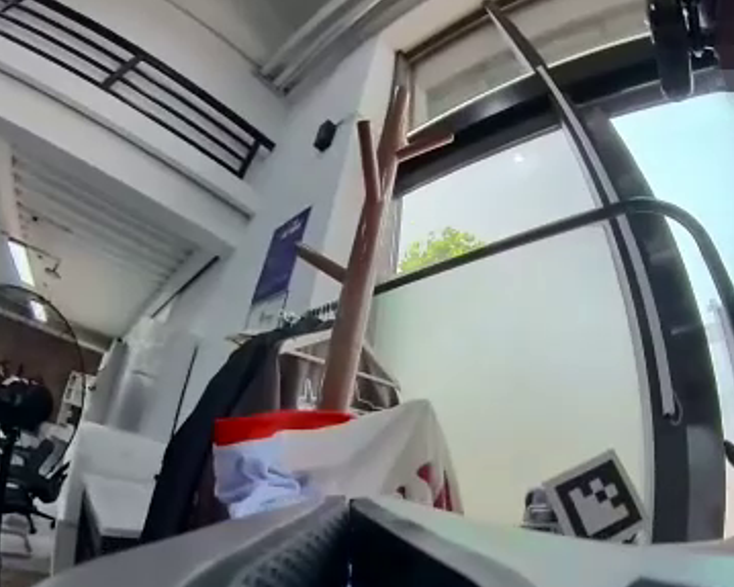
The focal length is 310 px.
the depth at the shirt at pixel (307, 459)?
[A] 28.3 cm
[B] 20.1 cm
B
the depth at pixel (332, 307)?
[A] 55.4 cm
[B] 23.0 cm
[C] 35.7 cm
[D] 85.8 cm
D
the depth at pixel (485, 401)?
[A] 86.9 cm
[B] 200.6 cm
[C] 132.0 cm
A
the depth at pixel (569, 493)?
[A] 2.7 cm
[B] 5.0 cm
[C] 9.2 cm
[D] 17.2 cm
D
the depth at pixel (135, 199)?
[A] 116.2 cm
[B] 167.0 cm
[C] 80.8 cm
B
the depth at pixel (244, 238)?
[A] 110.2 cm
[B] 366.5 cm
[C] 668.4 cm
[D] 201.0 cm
D
